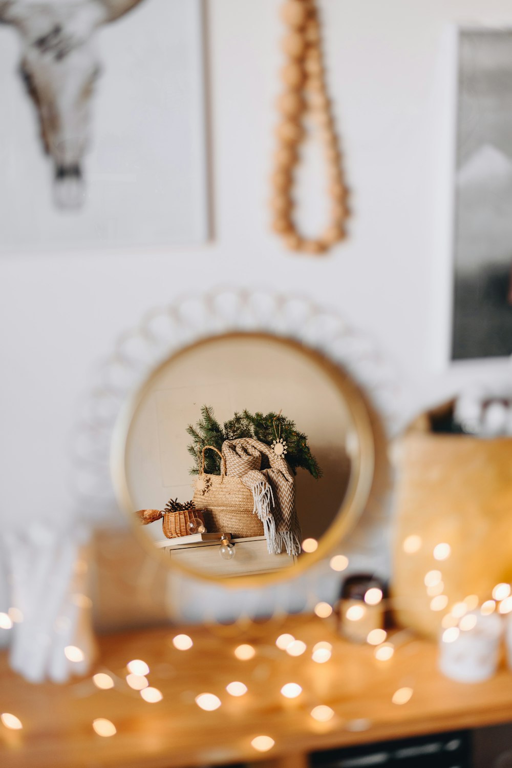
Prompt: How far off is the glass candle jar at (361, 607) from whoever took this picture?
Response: ~102.5 cm

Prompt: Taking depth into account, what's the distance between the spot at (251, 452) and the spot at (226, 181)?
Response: ~33.6 cm

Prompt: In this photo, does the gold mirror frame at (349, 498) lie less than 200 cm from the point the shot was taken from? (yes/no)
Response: yes

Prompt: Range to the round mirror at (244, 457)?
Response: ~99.5 cm

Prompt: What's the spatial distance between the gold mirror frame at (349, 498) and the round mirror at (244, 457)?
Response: ~15.4 cm

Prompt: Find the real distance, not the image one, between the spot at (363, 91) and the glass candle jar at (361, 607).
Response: ~65.0 cm

